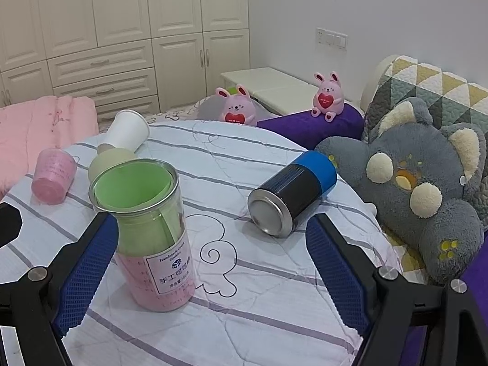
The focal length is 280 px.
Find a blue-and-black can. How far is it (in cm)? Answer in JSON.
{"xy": [292, 196], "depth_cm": 28.7}
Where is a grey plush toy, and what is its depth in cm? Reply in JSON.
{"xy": [421, 183], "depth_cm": 58.1}
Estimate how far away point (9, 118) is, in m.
1.16
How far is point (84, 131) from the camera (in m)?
1.18
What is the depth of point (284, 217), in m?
0.28
